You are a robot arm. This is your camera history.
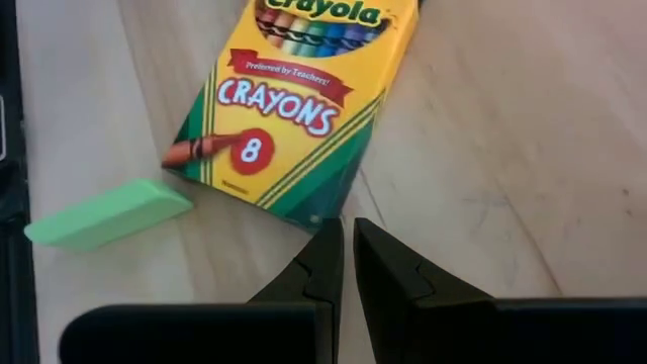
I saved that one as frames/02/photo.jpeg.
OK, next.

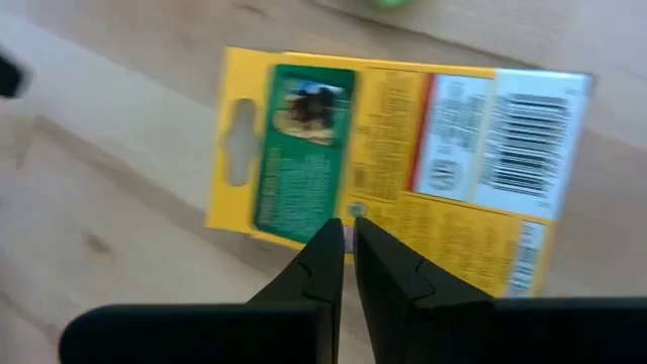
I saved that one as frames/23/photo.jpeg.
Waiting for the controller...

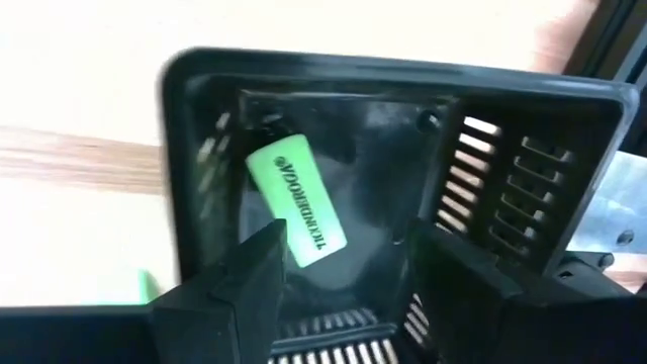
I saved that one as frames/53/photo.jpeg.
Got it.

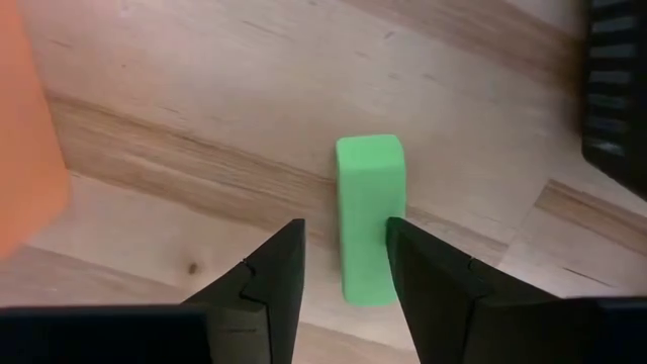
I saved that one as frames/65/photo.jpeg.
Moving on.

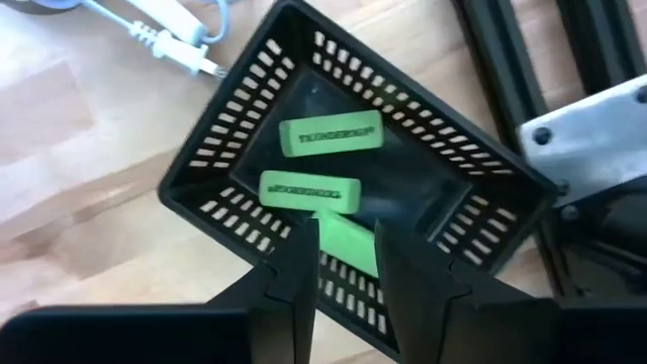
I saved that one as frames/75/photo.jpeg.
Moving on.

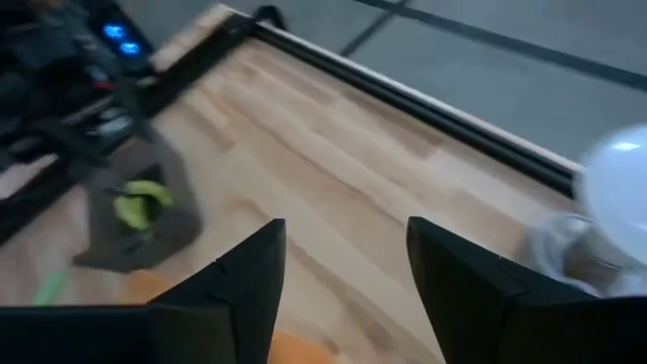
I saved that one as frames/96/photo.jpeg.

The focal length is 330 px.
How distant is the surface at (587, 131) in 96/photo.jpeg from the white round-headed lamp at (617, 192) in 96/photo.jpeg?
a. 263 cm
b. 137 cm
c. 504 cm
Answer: b
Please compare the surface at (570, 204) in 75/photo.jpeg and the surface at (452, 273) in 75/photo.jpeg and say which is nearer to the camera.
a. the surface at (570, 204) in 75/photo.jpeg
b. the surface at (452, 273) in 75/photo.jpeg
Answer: b
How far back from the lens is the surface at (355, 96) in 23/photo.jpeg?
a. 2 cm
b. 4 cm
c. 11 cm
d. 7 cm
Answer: c
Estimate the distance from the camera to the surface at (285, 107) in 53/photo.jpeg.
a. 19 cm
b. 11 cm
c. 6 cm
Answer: b
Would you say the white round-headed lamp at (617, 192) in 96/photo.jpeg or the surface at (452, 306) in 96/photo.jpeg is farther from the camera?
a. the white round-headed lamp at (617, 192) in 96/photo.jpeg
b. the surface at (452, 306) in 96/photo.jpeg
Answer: a
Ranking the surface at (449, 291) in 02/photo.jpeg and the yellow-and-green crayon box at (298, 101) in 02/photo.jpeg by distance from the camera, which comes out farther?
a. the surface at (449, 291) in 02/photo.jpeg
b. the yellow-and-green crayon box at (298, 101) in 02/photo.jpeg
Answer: b
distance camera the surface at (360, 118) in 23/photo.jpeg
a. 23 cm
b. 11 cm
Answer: b
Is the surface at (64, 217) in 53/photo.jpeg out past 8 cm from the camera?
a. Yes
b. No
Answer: a
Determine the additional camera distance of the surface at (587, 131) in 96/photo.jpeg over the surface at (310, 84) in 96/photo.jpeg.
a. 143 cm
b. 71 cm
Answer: b
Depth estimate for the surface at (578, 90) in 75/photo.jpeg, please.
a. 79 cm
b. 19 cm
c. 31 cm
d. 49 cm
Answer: b
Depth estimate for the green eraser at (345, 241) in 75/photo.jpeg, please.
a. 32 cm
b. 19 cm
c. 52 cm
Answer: b
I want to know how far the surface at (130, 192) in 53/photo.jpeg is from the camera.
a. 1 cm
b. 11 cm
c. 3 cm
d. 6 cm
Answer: b
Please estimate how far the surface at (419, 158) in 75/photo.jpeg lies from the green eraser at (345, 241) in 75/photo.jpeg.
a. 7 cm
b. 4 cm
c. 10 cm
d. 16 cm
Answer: a
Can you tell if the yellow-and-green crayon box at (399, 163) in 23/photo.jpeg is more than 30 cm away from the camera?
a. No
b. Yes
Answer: a
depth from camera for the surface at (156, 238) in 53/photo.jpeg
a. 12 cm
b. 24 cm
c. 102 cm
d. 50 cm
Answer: a
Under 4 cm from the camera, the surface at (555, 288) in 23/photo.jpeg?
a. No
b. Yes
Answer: a
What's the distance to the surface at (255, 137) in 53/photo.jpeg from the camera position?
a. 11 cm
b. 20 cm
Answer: a
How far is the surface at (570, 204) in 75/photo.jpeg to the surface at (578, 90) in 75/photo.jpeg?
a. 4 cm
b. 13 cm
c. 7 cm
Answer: c
